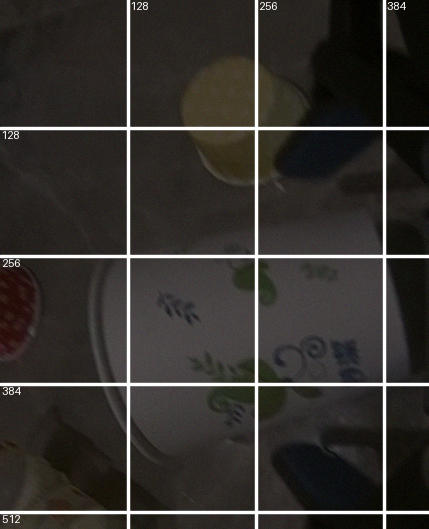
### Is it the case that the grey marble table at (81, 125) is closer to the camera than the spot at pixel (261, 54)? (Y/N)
N

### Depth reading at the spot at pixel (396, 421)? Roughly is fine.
159 millimetres

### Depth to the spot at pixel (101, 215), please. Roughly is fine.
228 millimetres

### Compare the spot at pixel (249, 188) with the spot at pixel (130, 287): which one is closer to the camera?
The spot at pixel (130, 287)

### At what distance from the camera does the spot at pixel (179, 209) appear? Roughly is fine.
211 millimetres

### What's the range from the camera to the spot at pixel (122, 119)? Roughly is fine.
234 millimetres

